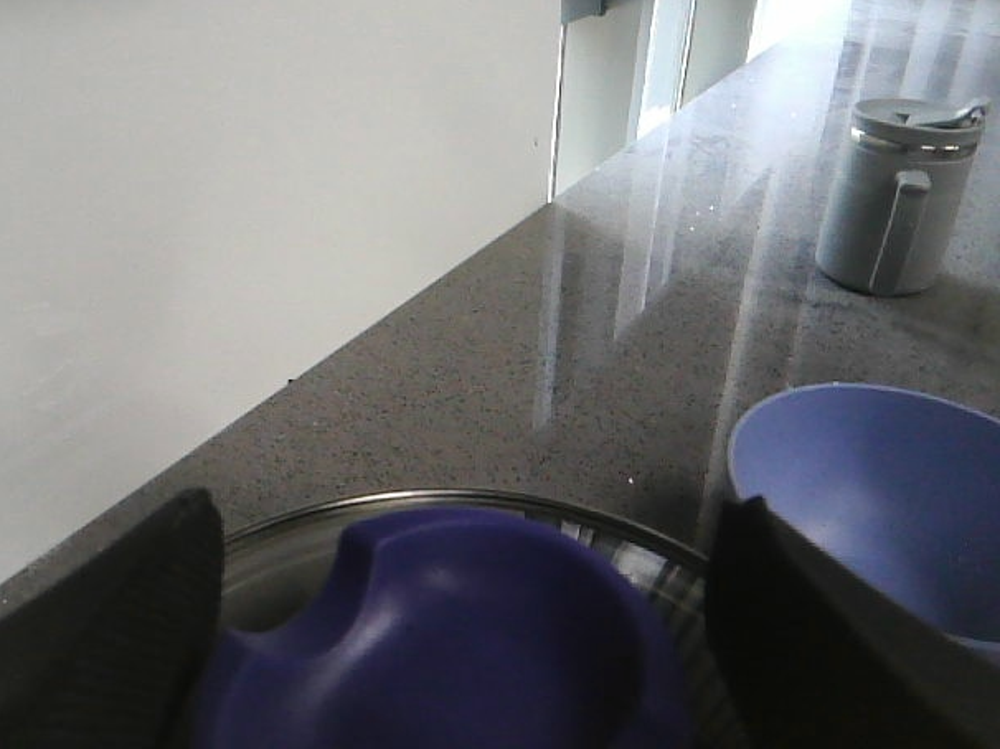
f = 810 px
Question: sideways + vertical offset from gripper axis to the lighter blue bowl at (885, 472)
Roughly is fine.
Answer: 8 in to the right; 5 in down

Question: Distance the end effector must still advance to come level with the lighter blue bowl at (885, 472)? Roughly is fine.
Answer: 10 in

